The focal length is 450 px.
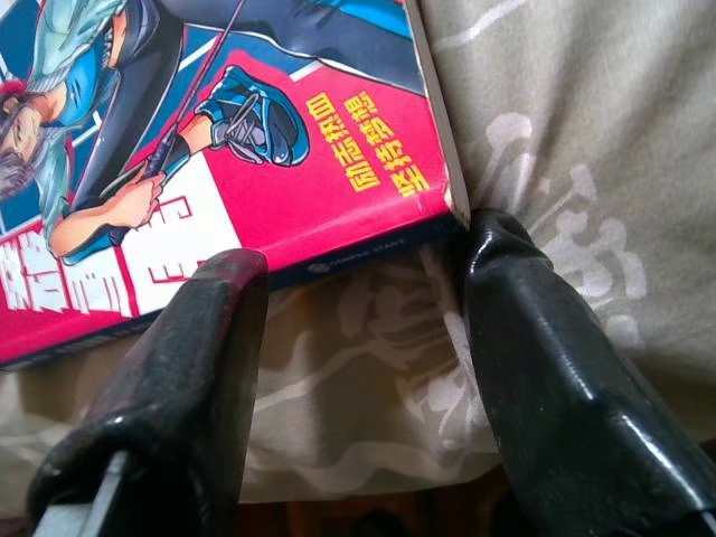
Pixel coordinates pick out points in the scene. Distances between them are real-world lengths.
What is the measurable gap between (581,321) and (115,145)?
0.471 feet

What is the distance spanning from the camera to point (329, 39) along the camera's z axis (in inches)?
3.98

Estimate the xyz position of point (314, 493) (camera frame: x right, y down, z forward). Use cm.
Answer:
(-1.2, 7.0, 13.6)

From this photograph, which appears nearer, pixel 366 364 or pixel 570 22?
pixel 570 22

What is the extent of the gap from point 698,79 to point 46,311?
19.6 centimetres

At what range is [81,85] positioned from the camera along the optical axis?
0.516ft

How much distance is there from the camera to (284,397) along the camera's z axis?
0.403ft

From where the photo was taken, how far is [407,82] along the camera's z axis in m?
0.093

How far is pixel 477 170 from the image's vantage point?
0.091 meters

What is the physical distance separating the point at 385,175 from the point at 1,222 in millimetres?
171

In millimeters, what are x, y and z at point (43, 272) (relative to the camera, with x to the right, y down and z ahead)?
(-113, 2, 162)

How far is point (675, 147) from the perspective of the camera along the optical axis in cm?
8.0

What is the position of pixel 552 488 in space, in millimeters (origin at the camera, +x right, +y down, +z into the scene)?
(29, 33, 65)

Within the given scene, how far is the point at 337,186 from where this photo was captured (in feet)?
0.323

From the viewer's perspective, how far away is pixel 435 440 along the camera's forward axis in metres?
0.110

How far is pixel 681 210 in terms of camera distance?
0.079 metres

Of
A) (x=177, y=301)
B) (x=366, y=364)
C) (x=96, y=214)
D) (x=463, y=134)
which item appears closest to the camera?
(x=177, y=301)

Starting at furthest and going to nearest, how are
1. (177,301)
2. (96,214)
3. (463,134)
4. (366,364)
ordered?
(96,214), (366,364), (463,134), (177,301)

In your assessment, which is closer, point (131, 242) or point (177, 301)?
point (177, 301)

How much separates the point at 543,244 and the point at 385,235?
0.032 meters

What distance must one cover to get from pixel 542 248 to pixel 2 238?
0.199 metres

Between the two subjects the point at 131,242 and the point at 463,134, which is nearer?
the point at 463,134

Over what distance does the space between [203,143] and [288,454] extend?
91mm
